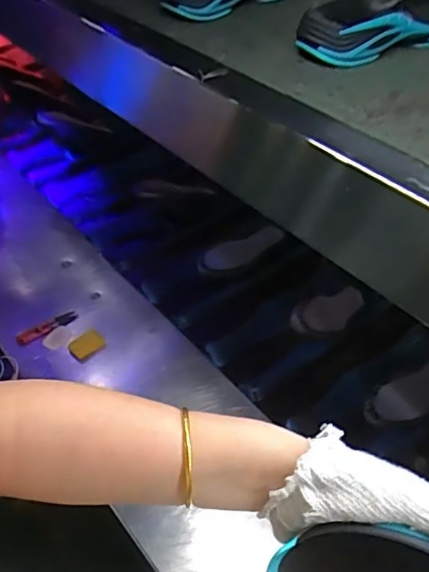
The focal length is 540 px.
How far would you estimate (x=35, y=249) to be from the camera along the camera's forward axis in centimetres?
101.4

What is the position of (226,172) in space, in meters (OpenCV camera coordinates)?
(0.011, -0.110, 0.549)

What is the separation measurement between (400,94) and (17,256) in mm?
737

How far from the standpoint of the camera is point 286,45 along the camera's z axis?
593 mm

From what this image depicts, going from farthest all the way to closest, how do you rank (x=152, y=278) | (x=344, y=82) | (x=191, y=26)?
1. (x=152, y=278)
2. (x=191, y=26)
3. (x=344, y=82)

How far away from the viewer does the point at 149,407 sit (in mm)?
329

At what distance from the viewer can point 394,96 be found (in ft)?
1.628

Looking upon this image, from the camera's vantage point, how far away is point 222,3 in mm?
651

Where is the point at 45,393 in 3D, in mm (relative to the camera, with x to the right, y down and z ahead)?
(-106, 68, 326)

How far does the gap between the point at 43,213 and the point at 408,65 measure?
0.786 m

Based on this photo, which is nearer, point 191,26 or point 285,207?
point 285,207

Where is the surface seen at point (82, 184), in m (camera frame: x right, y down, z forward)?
(-0.304, -0.223, 1.243)

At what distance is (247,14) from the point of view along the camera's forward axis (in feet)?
2.166

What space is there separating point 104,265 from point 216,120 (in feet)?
1.732

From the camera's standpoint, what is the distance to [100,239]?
118.9 centimetres

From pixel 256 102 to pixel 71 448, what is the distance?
352 mm

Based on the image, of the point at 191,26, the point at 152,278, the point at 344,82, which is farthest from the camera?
the point at 152,278

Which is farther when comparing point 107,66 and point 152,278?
point 152,278

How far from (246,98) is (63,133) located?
100.7 cm

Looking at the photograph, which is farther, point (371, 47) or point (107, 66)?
point (107, 66)

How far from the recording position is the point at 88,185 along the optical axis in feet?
4.078

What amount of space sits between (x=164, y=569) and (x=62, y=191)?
89.9 cm

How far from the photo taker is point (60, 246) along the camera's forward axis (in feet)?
3.346
